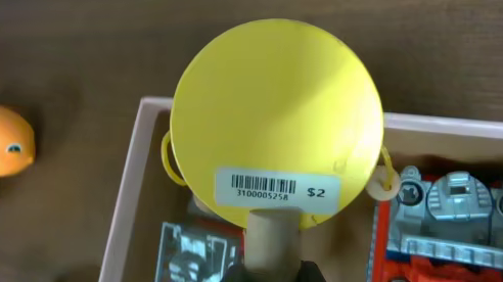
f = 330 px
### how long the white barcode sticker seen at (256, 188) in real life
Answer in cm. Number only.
3.1

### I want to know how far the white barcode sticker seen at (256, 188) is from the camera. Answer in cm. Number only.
8.2

